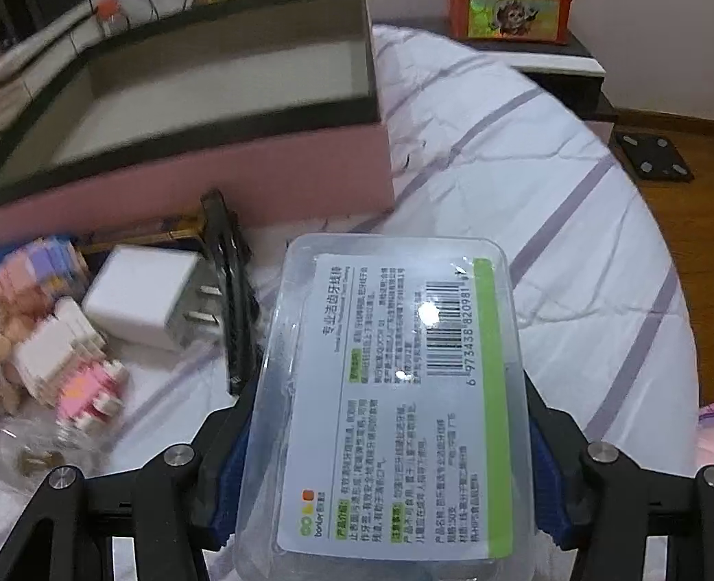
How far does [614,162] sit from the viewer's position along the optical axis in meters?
0.200

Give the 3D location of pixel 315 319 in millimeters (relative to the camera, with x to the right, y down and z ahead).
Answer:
(-10, 7, 102)

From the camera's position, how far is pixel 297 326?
0.102 metres

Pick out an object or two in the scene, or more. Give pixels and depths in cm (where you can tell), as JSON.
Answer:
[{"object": "clear plastic case", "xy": [395, 406]}, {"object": "pink box", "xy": [204, 166], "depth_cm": 16.7}, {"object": "black comb-like strip", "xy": [231, 303], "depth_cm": 16.1}, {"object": "white charger", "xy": [147, 303], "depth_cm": 15.8}]

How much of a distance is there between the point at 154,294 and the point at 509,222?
155mm

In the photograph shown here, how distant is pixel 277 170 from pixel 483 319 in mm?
113

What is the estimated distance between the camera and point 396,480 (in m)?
0.079

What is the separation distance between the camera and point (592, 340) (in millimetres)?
141

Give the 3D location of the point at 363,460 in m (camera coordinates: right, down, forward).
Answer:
(0.001, 0.035, 0.082)

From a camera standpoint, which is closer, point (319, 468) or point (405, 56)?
point (319, 468)

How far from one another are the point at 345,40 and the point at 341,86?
77 millimetres

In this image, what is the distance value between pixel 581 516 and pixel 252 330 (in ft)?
0.420

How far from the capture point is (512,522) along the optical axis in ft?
0.235

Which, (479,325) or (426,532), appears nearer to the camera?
(426,532)

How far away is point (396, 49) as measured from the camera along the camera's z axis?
293mm

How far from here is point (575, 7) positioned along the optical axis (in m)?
0.974

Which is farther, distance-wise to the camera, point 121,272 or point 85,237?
point 85,237

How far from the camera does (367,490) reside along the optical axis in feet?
0.258
